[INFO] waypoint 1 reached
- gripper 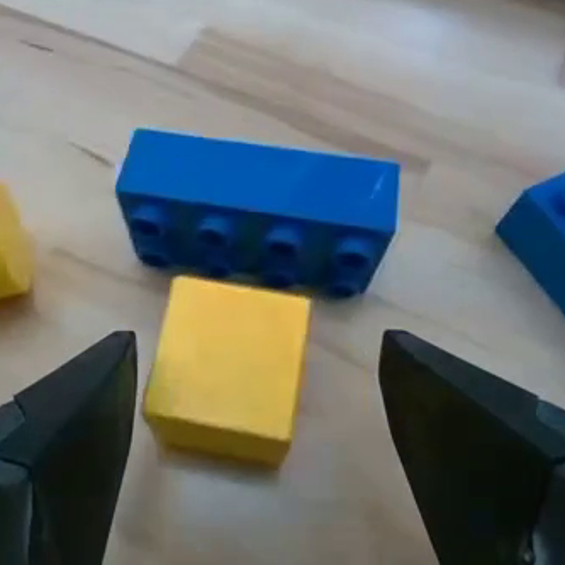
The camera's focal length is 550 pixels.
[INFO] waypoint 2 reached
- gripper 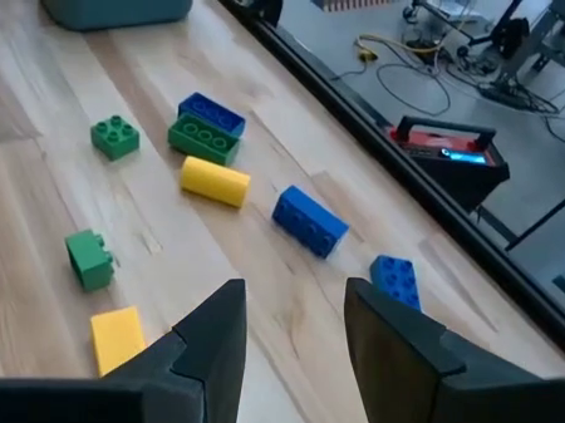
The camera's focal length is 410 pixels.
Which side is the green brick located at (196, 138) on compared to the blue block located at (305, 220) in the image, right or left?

left

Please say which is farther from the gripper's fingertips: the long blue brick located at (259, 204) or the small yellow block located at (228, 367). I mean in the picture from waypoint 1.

long blue brick

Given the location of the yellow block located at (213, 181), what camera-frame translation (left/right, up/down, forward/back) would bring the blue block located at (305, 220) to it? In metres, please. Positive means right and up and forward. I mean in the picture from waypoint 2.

-0.081, 0.035, 0.010

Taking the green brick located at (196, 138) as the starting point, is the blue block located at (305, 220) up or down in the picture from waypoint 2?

down

